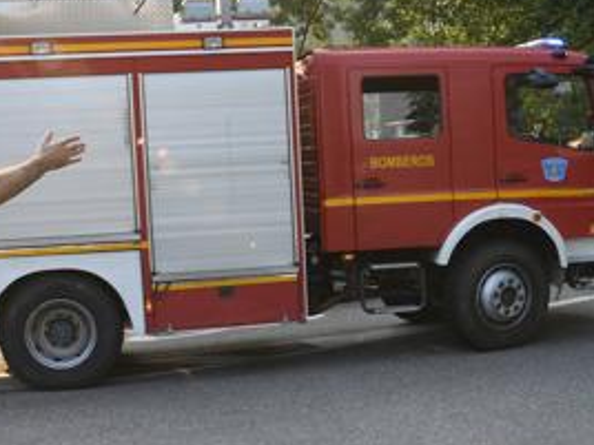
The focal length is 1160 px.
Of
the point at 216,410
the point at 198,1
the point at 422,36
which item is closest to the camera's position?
the point at 216,410

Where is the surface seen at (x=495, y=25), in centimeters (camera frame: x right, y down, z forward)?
(383, -380, 2270)

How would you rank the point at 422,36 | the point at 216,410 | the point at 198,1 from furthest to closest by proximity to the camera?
the point at 422,36
the point at 198,1
the point at 216,410

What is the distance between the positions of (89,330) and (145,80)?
1.99m

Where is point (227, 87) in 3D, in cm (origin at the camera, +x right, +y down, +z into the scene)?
(-55, -105, 913)

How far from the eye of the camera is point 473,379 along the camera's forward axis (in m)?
8.55

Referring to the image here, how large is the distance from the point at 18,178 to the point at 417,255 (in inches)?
234

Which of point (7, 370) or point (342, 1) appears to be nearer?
point (7, 370)

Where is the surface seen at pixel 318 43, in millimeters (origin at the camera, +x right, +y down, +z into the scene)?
(546, -4670, 30601)

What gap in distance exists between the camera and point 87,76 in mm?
8922

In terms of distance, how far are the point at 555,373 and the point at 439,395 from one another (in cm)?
110

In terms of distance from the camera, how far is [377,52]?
31.2 feet

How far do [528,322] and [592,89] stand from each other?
2.12 meters

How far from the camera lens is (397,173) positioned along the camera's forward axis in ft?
31.2

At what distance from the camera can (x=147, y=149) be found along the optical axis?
29.5 feet

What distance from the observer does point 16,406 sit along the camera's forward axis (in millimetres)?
8414

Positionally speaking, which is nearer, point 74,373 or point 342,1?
point 74,373

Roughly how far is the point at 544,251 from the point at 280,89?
2773mm

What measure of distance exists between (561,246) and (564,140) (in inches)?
36.2

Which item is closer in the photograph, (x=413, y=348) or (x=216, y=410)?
(x=216, y=410)

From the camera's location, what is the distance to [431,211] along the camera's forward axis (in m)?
9.58

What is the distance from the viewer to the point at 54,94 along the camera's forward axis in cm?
888

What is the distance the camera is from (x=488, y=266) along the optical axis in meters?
9.73
